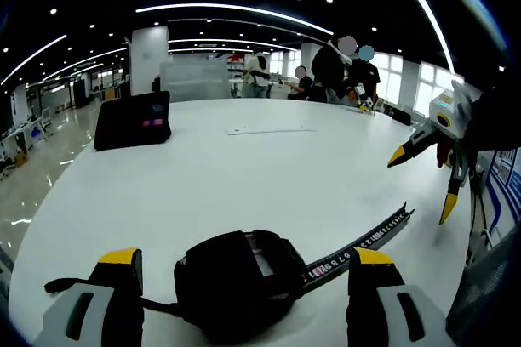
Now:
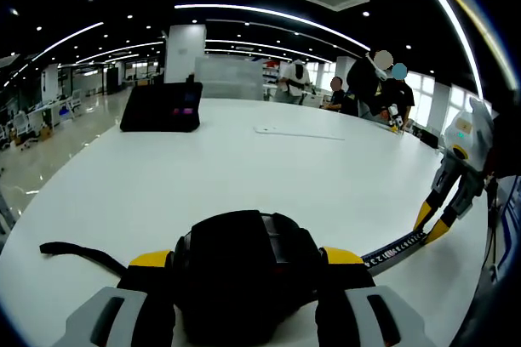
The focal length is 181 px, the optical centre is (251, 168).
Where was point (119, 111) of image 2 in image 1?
[90, 125]
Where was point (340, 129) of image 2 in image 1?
[310, 119]
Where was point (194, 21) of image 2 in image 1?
[156, 23]
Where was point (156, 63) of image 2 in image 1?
[121, 70]
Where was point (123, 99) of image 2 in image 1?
[93, 112]
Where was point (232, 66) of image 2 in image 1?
[197, 65]
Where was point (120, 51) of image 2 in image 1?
[85, 62]
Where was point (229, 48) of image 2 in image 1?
[192, 47]
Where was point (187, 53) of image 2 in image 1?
[151, 56]
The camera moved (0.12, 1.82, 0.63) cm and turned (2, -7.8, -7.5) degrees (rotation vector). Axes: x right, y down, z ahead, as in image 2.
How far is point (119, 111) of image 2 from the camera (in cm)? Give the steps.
In image 1: (90, 125)
Lens distortion: too large to triangulate
Depth by eye ≈ 311.8 cm
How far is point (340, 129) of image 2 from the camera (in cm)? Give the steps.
In image 1: (310, 119)
Lens distortion: too large to triangulate
Depth by eye ≈ 67.5 cm
